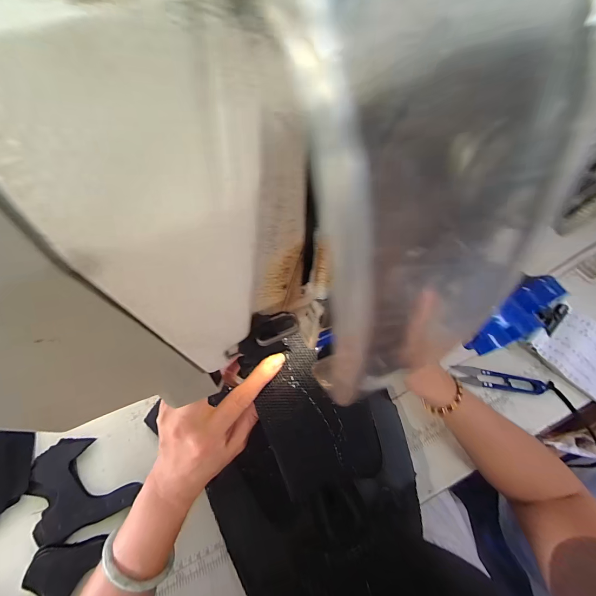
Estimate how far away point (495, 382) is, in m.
0.424
